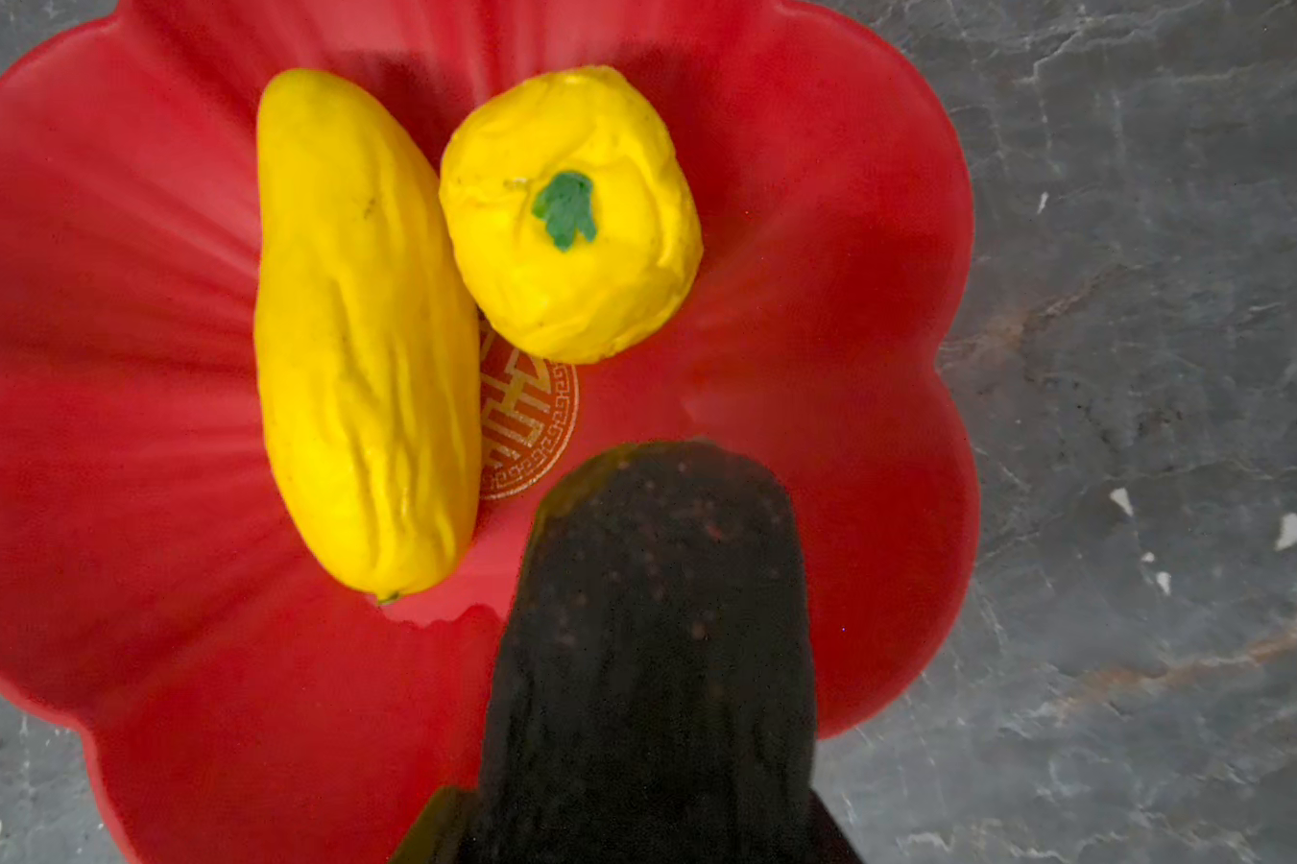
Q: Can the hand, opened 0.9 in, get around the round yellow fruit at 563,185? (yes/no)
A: no
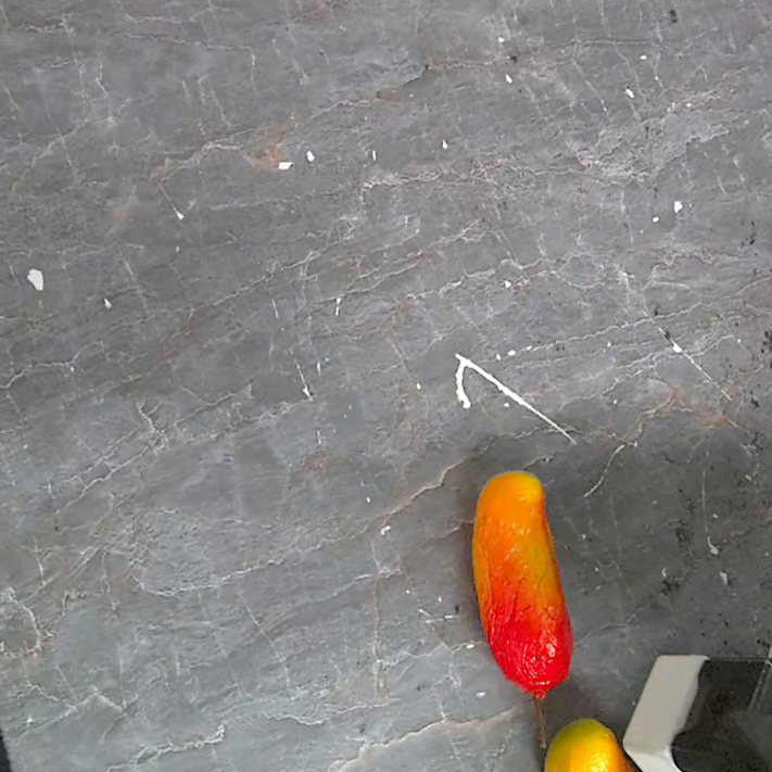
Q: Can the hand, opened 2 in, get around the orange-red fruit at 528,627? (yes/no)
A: yes
